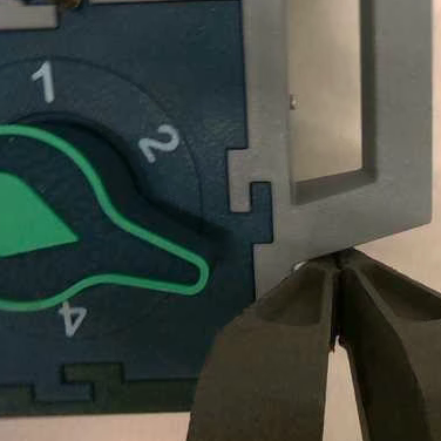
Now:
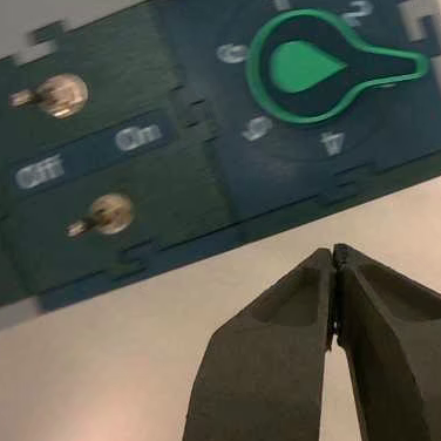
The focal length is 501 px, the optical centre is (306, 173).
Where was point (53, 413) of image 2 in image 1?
out of view
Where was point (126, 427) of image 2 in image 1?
out of view
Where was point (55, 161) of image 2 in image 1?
out of view
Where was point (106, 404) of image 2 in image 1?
out of view
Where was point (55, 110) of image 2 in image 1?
out of view
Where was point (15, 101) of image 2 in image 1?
out of view
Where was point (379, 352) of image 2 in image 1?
on the gripper
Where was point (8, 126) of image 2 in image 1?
out of view
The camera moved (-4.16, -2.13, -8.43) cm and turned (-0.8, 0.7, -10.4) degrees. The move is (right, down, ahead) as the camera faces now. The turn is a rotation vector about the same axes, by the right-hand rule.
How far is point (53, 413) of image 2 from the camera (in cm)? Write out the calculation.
Same point in image 1: out of view, so can't triangulate
Depth ≈ 25.3 cm
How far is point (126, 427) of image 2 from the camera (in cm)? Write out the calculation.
Same point in image 1: out of view, so can't triangulate
Depth ≈ 25.5 cm
